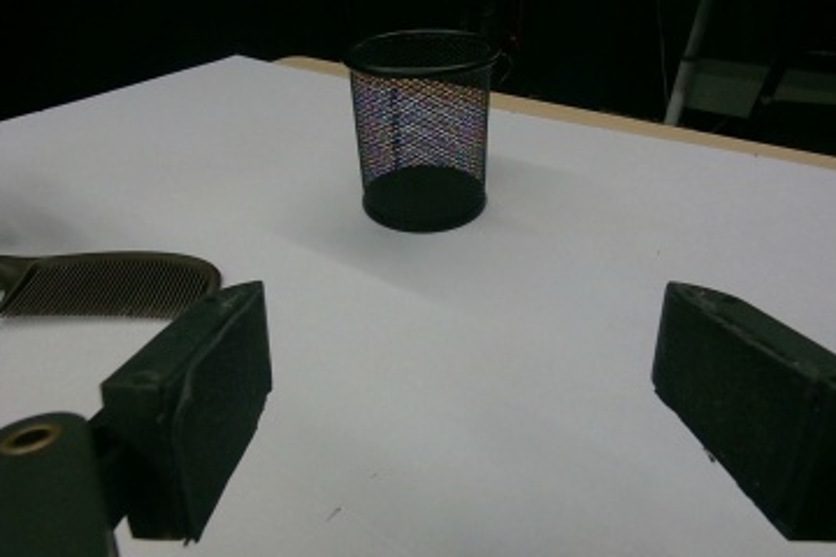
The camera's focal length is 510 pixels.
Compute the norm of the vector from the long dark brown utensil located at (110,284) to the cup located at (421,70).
approximately 20.2 cm
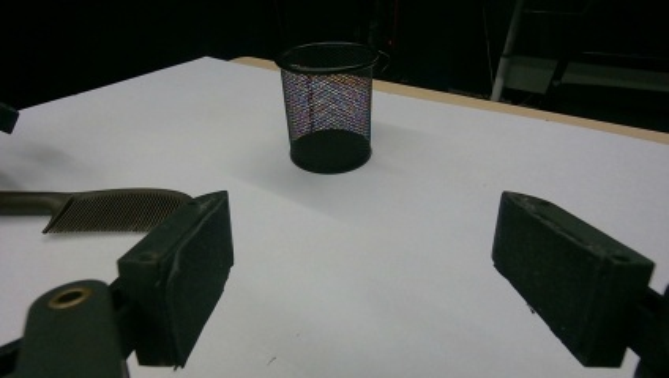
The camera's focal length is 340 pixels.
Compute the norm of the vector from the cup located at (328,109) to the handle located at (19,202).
approximately 26.6 cm
